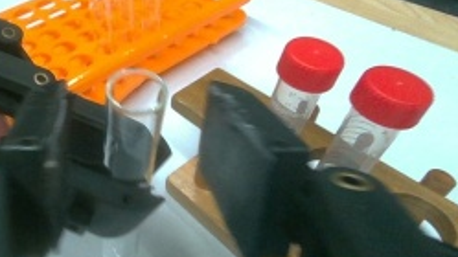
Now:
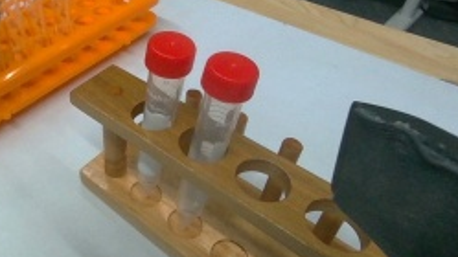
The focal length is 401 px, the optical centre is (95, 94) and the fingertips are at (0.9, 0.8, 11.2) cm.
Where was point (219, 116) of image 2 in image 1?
[352, 137]
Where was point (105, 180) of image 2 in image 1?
[194, 192]
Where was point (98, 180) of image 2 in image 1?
[187, 191]
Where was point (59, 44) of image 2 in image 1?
[145, 40]
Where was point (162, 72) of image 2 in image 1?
[297, 83]
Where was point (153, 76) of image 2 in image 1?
[283, 86]
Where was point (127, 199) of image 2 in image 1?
[217, 215]
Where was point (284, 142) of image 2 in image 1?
[429, 173]
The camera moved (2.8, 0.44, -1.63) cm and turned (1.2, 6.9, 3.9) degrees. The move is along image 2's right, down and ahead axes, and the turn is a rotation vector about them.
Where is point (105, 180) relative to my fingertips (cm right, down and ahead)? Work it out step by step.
Match in image 1: (194, 192)
Lens distortion: small
Corrected for the turn = (194, 192) rotated by (-1.2, -6.9, -3.9) degrees = (151, 193)
Parallax in x = 151 − 105 = 46 px
Pixels from centre = 151 − 95 = 56 px
Depth = (focal length × move right − pixels from centre × move ahead) ÷ parallax = (401 × 2.8 − 56 × (-1.63)) ÷ 46 = (1122.8 − (-91.28)) ÷ 46 = 1214.08 ÷ 46 = 26.4 cm
Right of the camera = (x − centre x) × depth ÷ focal length = (105 − 95) × 26.4 ÷ 401 = 0.7 cm
Down from the camera = (y − centre y) × depth ÷ focal length = (180 − 94) × 26.4 ÷ 401 = 5.7 cm
Offset = (right, down, depth) − fingertips = (0.7, 5.7, 26.4) − (0.9, 0.8, 11.2) = (-0.2, 4.9, 15.2) cm
Between the fingers? no
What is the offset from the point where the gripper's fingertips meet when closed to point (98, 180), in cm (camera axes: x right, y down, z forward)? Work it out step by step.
Match in image 1: (187, 191)
Lens distortion: small
Corrected for the turn = (187, 191) rotated by (-1.2, -6.9, -3.9) degrees = (144, 193)
Parallax in x = 144 − 98 = 46 px
Pixels from centre = 144 − 95 = 49 px
Depth = (focal length × move right − pixels from centre × move ahead) ÷ parallax = (401 × 2.8 − 49 × (-1.63)) ÷ 46 = (1122.8 − (-79.87)) ÷ 46 = 1202.67 ÷ 46 = 26.1 cm
Right of the camera = (x − centre x) × depth ÷ focal length = (98 − 95) × 26.1 ÷ 401 = 0.2 cm
Down from the camera = (y − centre y) × depth ÷ focal length = (180 − 94) × 26.1 ÷ 401 = 5.6 cm
Offset = (right, down, depth) − fingertips = (0.2, 5.6, 26.1) − (0.9, 0.8, 11.2) = (-0.7, 4.8, 14.9) cm
Between the fingers? no
